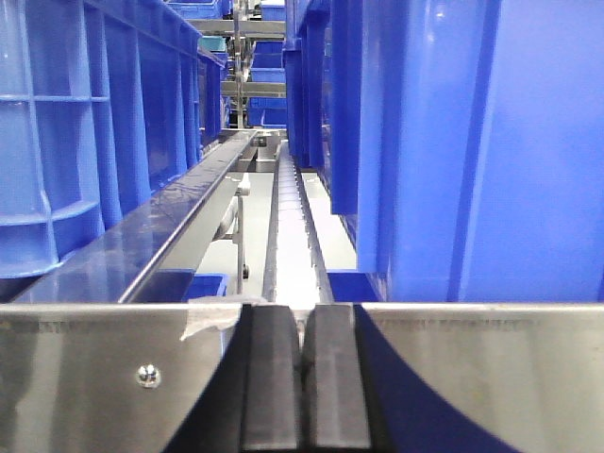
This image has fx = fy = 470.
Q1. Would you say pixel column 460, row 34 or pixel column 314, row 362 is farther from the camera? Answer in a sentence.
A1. Pixel column 460, row 34 is further.

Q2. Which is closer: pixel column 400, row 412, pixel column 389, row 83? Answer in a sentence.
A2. Pixel column 400, row 412 is in front.

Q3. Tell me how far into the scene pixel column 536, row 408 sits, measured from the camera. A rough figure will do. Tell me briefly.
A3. Roughly 19 centimetres from the viewpoint.

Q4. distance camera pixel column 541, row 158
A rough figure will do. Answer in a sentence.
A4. Its depth is about 18 centimetres.

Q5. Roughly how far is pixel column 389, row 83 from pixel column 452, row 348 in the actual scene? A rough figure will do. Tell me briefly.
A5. About 11 centimetres apart.

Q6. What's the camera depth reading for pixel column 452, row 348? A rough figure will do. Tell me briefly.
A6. Maybe 18 centimetres.

